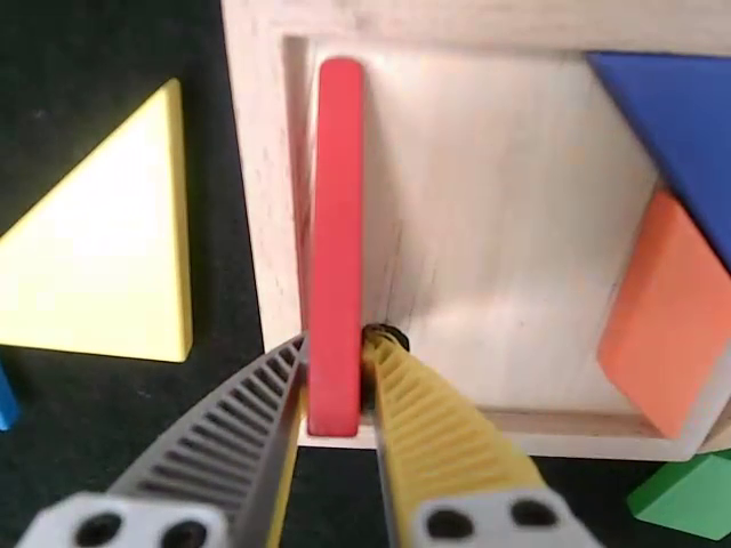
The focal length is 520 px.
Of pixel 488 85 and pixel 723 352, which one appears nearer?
pixel 488 85

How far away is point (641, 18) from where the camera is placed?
0.079 m

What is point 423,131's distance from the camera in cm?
9.9

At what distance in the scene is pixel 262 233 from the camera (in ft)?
0.340

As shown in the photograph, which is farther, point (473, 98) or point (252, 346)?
point (252, 346)

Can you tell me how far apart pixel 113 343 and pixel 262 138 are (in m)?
0.068

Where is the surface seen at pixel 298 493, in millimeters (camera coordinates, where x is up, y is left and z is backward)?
(-71, 17, -164)

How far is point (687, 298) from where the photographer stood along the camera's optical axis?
0.109m

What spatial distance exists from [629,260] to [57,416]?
0.501 ft

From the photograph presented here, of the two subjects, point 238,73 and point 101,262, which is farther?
point 101,262

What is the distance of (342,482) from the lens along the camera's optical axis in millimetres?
158

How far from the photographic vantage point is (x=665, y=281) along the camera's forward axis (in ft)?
0.350

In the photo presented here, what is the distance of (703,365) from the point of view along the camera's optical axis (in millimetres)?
118

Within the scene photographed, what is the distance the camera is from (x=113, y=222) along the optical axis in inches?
4.24

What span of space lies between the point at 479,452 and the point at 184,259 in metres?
0.071

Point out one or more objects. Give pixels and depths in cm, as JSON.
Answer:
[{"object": "yellow triangle", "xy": [109, 257], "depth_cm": 11.3}]

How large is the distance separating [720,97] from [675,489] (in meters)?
0.118

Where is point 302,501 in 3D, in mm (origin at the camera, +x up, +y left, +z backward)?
(-75, 16, -166)
